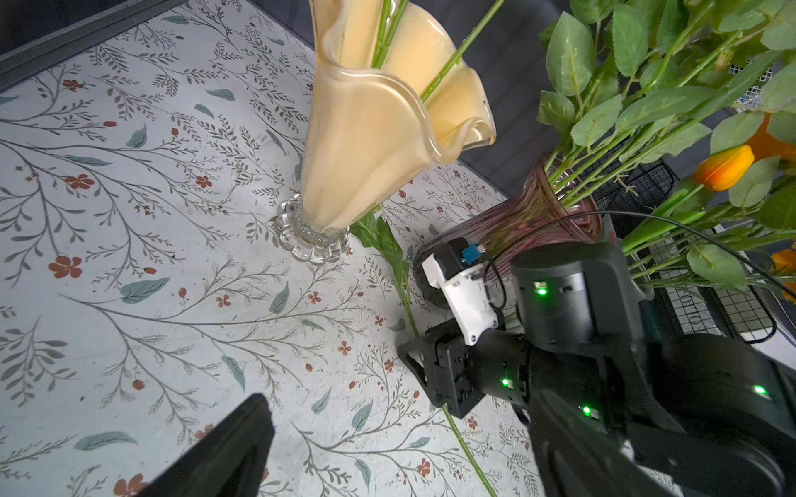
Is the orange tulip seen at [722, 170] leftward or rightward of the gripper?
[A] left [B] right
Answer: [B] right
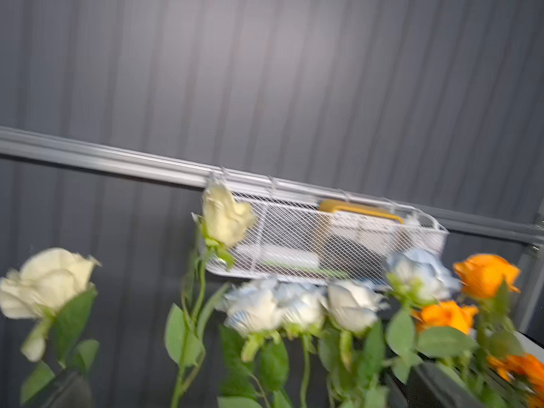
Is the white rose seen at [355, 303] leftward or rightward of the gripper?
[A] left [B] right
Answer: [B] right
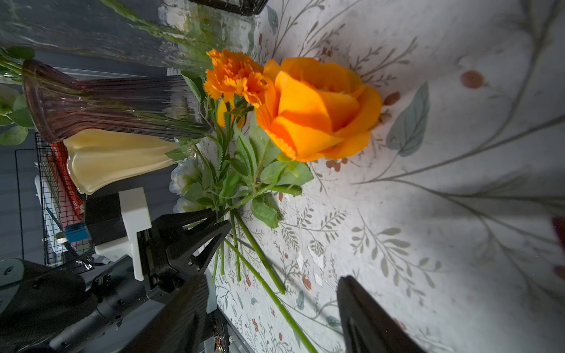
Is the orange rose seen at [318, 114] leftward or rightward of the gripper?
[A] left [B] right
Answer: [B] right
